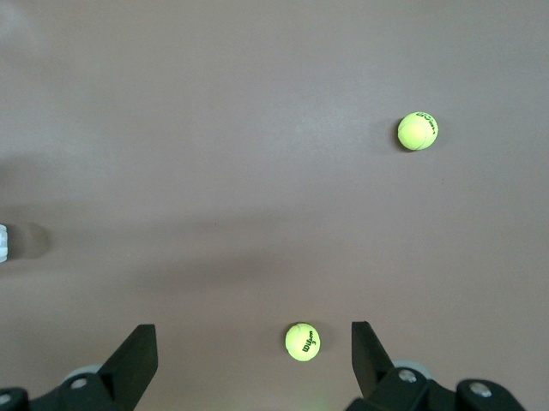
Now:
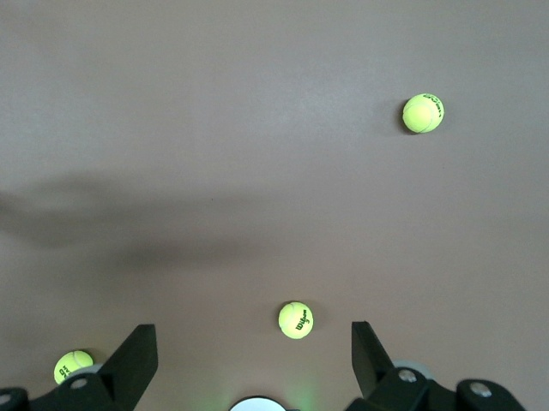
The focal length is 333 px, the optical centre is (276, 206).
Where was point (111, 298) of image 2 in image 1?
[120, 324]
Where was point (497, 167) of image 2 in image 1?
[497, 180]
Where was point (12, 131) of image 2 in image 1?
[26, 166]
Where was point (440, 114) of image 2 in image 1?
[434, 131]
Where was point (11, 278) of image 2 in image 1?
[25, 307]
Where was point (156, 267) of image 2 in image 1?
[163, 292]
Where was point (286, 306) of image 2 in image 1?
[292, 327]
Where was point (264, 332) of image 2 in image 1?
[272, 355]
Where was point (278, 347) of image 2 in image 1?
[286, 369]
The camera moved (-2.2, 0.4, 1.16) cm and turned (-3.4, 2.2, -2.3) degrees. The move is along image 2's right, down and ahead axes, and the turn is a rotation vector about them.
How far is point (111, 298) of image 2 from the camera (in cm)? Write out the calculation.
Match in image 1: (120, 324)
Lens distortion: small
Without the rotation = (120, 324) rotated by (3.4, -2.2, 2.3) degrees = (103, 298)
Parallax in x = 103 - 111 = -8 px, too small to triangulate
Depth ≈ 67.5 cm
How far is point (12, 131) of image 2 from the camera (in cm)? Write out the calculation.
Match in image 1: (26, 166)
Lens distortion: small
Without the rotation = (26, 166) rotated by (3.4, -2.2, 2.3) degrees = (5, 134)
Parallax in x = 5 - 12 = -7 px, too small to triangulate
Depth ≈ 60.1 cm
